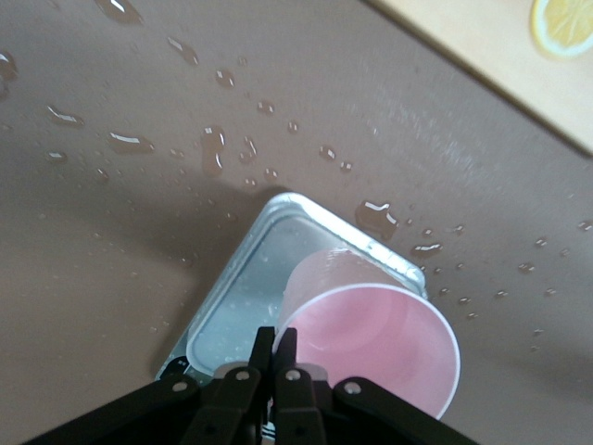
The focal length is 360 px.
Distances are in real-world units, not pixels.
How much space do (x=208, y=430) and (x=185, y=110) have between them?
0.687 feet

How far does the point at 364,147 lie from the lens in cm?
26.8

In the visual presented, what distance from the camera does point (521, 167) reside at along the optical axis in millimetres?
288

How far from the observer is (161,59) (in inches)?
9.12

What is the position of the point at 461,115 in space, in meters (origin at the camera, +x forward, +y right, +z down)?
(0.268, 0.122, -0.083)

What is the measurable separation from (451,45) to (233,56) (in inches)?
5.76

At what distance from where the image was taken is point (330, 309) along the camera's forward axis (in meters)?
0.214

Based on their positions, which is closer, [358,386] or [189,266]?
[358,386]

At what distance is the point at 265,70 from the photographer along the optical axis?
242 millimetres

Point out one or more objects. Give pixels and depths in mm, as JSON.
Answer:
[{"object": "pink cup", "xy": [371, 338], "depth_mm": 205}]

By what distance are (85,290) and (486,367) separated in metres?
0.372

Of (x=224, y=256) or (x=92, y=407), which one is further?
(x=92, y=407)

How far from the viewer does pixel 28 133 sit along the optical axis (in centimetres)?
23.6

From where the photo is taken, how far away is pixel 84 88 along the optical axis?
0.231m

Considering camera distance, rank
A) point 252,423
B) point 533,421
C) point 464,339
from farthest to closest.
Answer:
point 533,421 > point 464,339 > point 252,423

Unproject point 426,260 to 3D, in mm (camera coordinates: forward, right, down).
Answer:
(306, 108, 29)

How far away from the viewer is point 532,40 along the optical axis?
0.242 m

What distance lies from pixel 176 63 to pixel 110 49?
4.1cm
